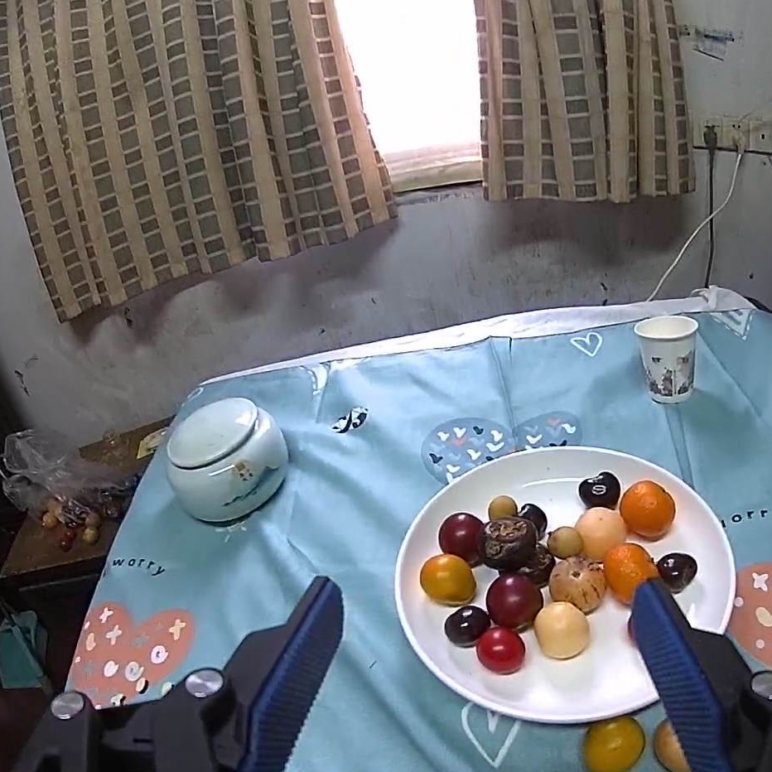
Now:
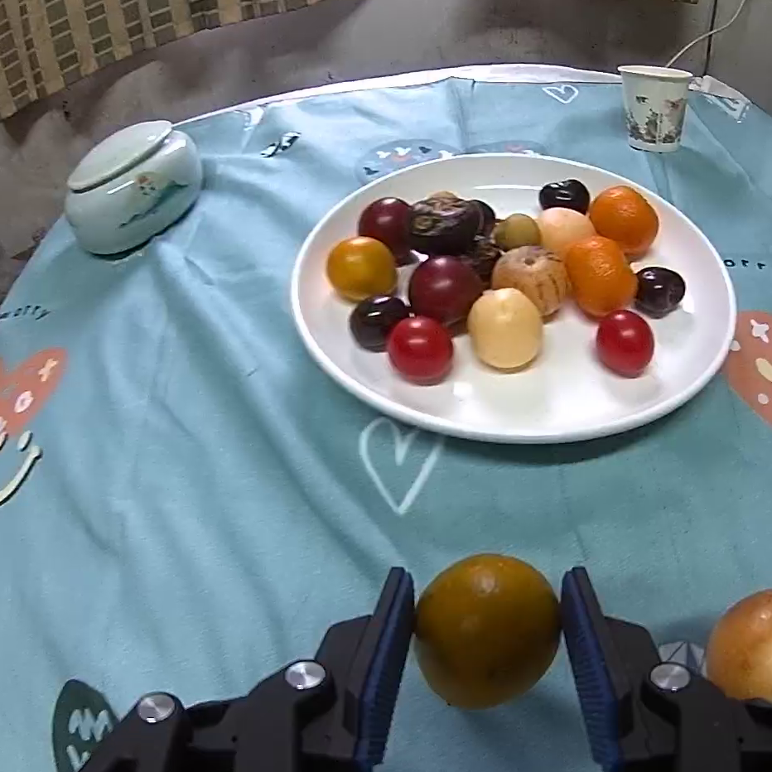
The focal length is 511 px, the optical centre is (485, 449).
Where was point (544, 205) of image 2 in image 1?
[584, 501]
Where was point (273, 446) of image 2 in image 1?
[396, 721]
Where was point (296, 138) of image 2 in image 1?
[364, 416]
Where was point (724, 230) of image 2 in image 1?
[734, 481]
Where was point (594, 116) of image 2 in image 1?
[618, 370]
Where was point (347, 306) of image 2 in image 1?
[439, 609]
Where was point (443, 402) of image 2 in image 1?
[520, 688]
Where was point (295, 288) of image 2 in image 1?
[397, 594]
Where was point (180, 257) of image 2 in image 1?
[285, 541]
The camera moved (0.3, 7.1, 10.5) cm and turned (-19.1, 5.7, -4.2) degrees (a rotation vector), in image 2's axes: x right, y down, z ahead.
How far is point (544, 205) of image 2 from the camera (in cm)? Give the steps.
Same point in image 1: (584, 501)
Lens distortion: too large to triangulate
Depth ≈ 32.1 cm
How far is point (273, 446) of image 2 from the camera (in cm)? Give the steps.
Same point in image 1: (396, 721)
Lens distortion: too large to triangulate
Depth ≈ 23.8 cm
